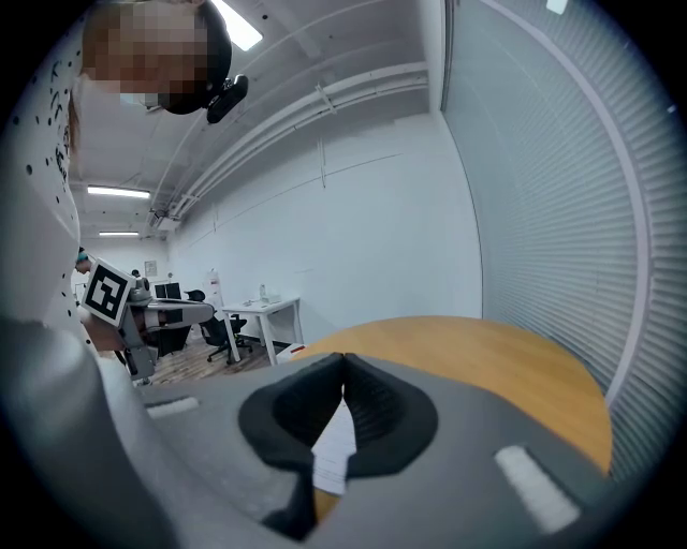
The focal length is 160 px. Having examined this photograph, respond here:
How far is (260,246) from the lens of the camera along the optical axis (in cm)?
217.3

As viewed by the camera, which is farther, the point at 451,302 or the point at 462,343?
the point at 451,302

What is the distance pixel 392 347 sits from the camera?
0.594 metres

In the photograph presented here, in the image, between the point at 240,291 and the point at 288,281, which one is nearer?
the point at 288,281

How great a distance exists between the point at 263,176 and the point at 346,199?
147.7 cm

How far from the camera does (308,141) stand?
1798mm

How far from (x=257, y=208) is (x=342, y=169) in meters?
1.401

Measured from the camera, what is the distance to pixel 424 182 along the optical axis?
4.521 feet

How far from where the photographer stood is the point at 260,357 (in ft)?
6.302

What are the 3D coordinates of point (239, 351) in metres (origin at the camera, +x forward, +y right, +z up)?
(2.080, -1.617, -1.195)

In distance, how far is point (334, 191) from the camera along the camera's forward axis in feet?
5.660

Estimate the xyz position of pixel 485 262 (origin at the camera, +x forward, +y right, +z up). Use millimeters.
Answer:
(952, 1006, 79)

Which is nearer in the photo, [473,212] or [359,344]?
[359,344]

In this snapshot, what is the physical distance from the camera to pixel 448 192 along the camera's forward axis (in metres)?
1.298

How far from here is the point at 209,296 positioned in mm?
2516

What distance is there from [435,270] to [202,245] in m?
4.266

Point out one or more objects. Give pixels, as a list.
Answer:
- page [334, 450]

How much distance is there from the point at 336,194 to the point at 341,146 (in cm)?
64.5
